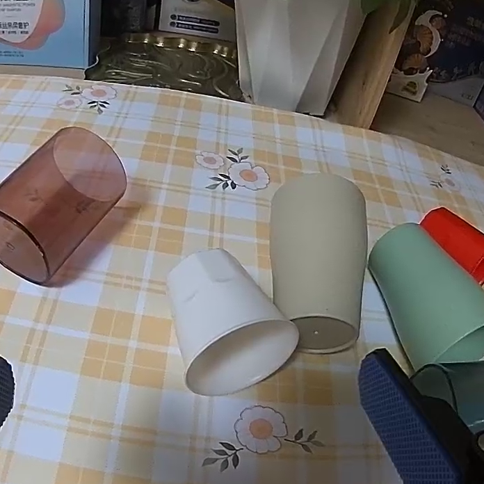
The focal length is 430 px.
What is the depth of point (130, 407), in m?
0.23
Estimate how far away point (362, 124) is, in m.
0.48
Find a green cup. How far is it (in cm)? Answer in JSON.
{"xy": [443, 316], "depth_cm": 22.7}
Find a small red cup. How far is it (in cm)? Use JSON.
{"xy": [473, 250], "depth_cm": 27.6}
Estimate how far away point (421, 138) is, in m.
0.56
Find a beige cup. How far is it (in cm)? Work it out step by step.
Position in the image: (319, 213)
Edges: (270, 263), (364, 263)
Apparent span = 364 − 270 = 94 px
Actual span ≈ 6.1 cm
Distance from the camera = focal length × actual span ÷ apparent span = 430 × 6.1 ÷ 94 = 27.9 cm
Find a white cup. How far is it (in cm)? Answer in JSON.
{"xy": [246, 323], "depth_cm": 20.5}
